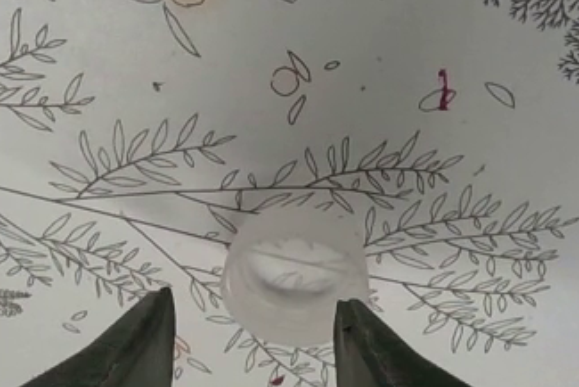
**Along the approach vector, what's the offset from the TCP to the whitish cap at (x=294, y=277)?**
about 1.6 centimeters

